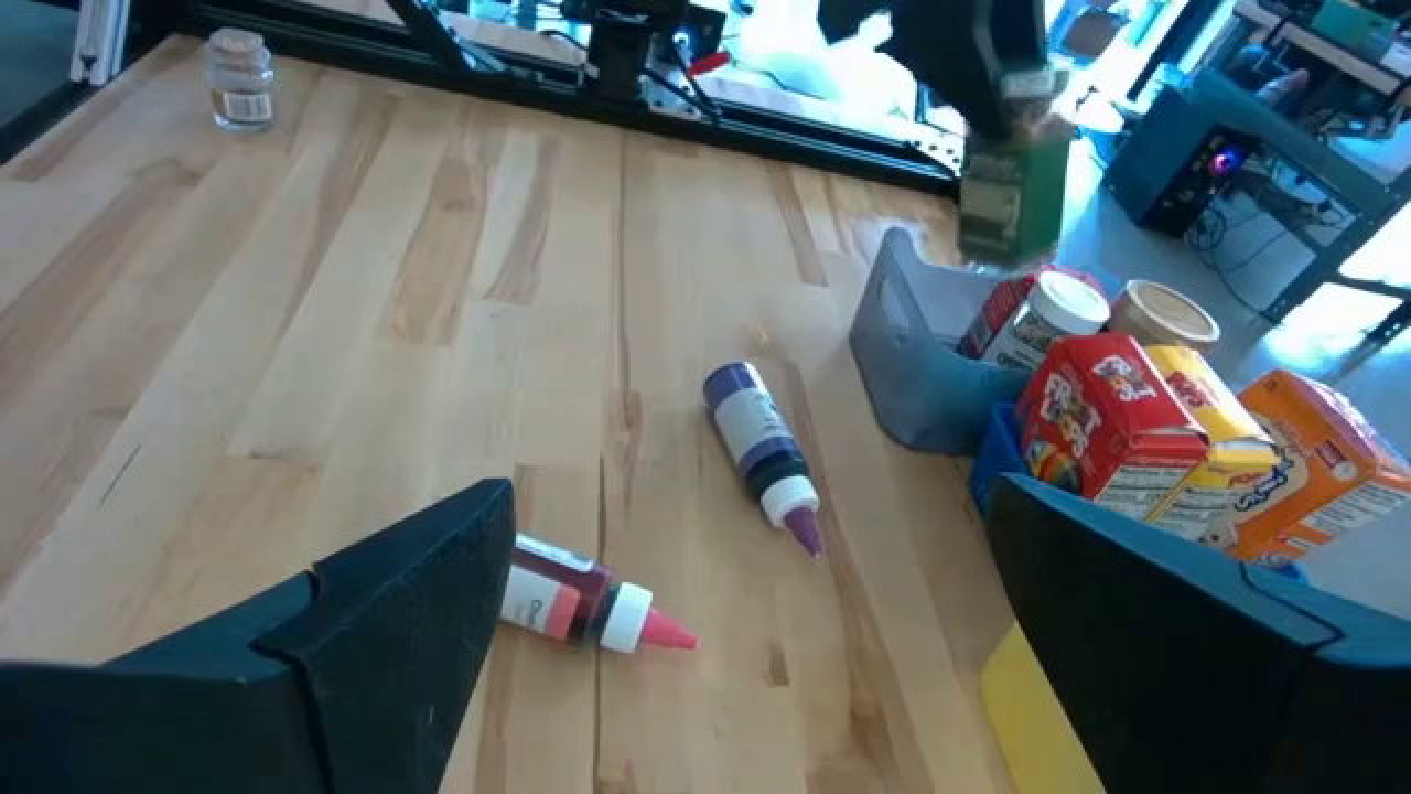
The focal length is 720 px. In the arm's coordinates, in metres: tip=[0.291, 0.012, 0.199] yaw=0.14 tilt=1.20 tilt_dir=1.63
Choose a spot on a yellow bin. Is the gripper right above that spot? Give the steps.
Yellow bin: at (1010, 680)
Where the gripper would land: below the image
Offset right in the image ≈ 0.174 m
Offset up in the image ≈ 0.084 m
Image right, in the arm's axes = (cos(yaw), sin(yaw)) = (cos(0.14), sin(0.14)) = (0.990, 0.140)
Image up, in the arm's axes = (-sin(yaw), cos(yaw)) = (-0.140, 0.990)
Move = offset right × image right + offset up × image up = 0.174 × (0.990, 0.140) + 0.084 × (-0.140, 0.990) = (0.161, 0.108) m
Target = tip + move = (0.291, 0.012) + (0.161, 0.108) = (0.452, 0.120) m
Length of the move = √(0.161² + 0.108²) = 0.194 m
Lined up (within 0.02 m)? 0.194 ≥ 0.02, so no
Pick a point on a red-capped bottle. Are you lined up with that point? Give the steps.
Red-capped bottle: at (569, 603)
Where the gripper would land: below the image
Offset right in the image ≈ -0.027 m
Offset up in the image ≈ 0.090 m
Image right, in the arm's axes = (cos(yaw), sin(yaw)) = (cos(0.14), sin(0.14)) = (0.990, 0.140)
Image up, in the arm's axes = (-sin(yaw), cos(yaw)) = (-0.140, 0.990)
Move = offset right × image right + offset up × image up = -0.027 × (0.990, 0.140) + 0.090 × (-0.140, 0.990) = (-0.039, 0.085) m
Target = tip + move = (0.291, 0.012) + (-0.039, 0.085) = (0.252, 0.097) m
Length of the move = √((-0.039)² + 0.085²) = 0.094 m
Lined up (within 0.02 m)? 0.094 ≥ 0.02, so no
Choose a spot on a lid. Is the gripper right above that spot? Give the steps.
Lid: at (1070, 305)
Where the gripper would land: below the image
Offset right in the image ≈ 0.223 m
Offset up in the image ≈ 0.264 m
Image right, in the arm's axes = (cos(yaw), sin(yaw)) = (cos(0.14), sin(0.14)) = (0.990, 0.140)
Image up, in the arm's axes = (-sin(yaw), cos(yaw)) = (-0.140, 0.990)
Move = offset right × image right + offset up × image up = 0.223 × (0.990, 0.140) + 0.264 × (-0.140, 0.990) = (0.184, 0.293) m
Target = tip + move = (0.291, 0.012) + (0.184, 0.293) = (0.475, 0.305) m
Length of the move = √(0.184² + 0.293²) = 0.346 m
Lined up (within 0.02 m)? 0.346 ≥ 0.02, so no
